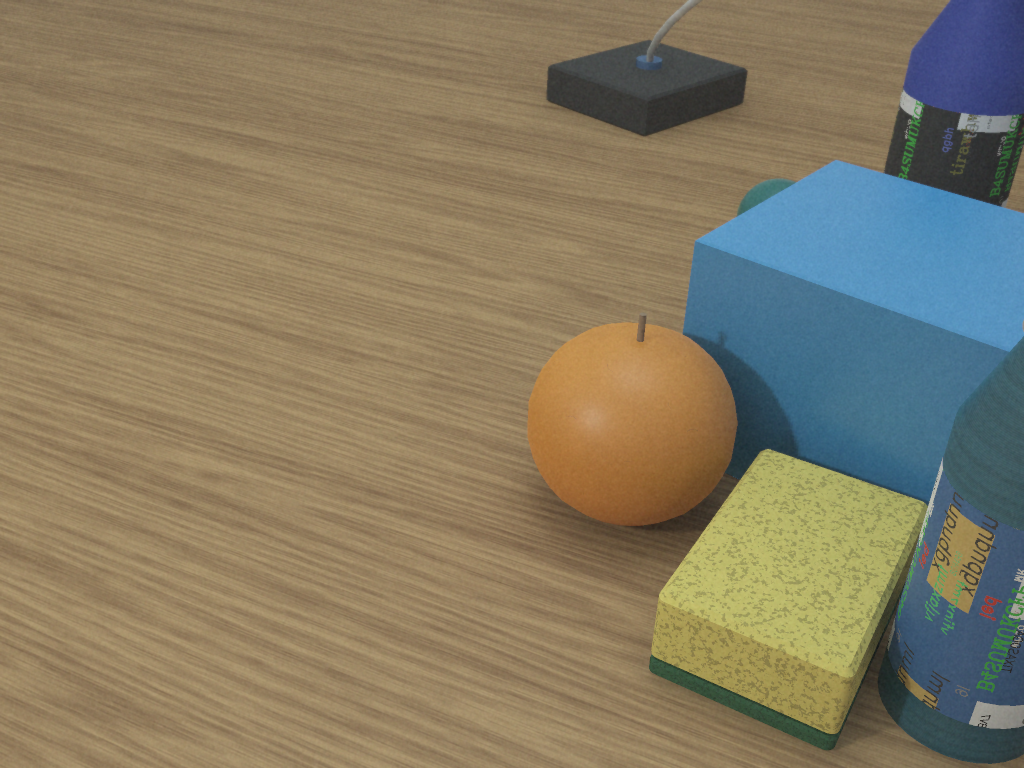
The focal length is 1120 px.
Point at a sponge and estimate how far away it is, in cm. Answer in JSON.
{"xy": [788, 595], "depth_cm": 33.1}
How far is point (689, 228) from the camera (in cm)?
63.0
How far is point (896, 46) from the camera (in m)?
0.964
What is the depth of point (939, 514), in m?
0.301
